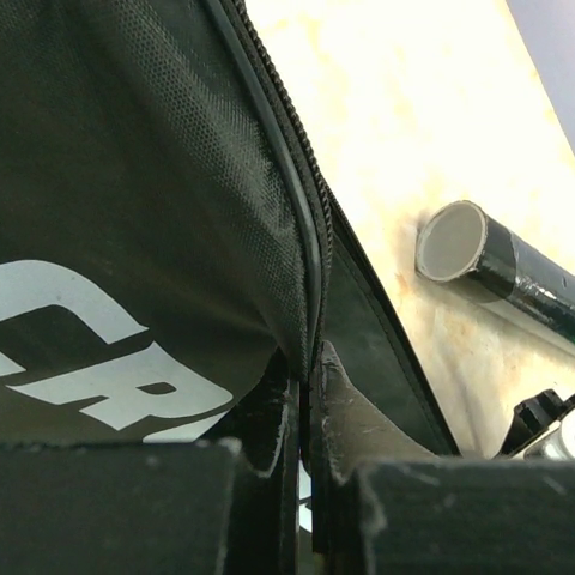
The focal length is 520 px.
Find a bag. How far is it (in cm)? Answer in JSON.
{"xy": [74, 238], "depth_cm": 13.7}
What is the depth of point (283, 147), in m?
0.09
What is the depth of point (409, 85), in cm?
47.6
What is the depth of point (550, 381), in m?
0.53
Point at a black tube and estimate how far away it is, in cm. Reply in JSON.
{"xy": [472, 256], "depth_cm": 38.0}
